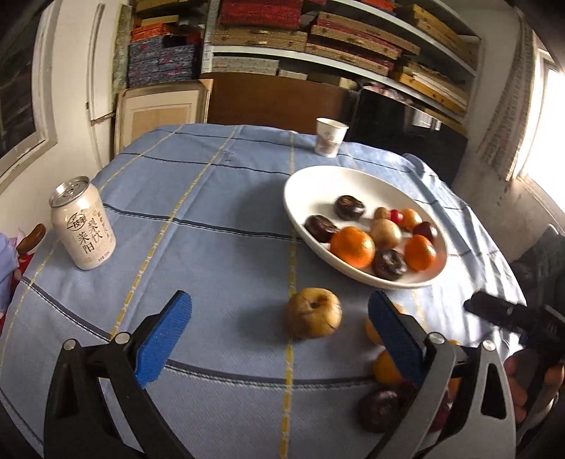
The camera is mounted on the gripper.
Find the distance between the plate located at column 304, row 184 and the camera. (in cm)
approximately 31.9 cm
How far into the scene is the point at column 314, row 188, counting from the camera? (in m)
approximately 0.332 m
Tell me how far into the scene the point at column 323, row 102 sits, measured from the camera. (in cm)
approximately 110.3 cm
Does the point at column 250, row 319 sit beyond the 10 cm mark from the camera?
yes
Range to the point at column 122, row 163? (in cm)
approximately 32.8 cm
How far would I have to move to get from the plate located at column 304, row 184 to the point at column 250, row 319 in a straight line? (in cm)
approximately 21.3 cm
